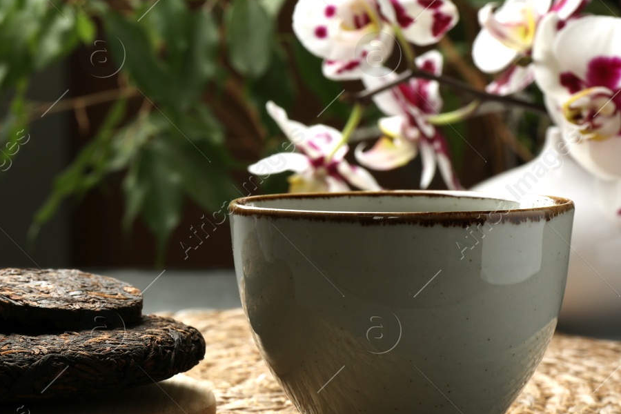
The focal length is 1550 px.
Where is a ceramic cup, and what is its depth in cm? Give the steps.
Location: (401, 310)
Opposite edges: (243, 299), (557, 316)
Apparent size = sqrt((557 - 243)^2 + (316 - 299)^2) = 314 px
Physical size ≈ 9.2 cm
Depth = focal length * physical size / apparent size = 1550 * 9.2 / 314 = 45.4 cm
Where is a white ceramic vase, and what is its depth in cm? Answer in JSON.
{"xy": [615, 255], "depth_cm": 62.5}
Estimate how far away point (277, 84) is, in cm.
82.3
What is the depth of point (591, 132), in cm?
57.3
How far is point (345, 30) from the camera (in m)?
0.604
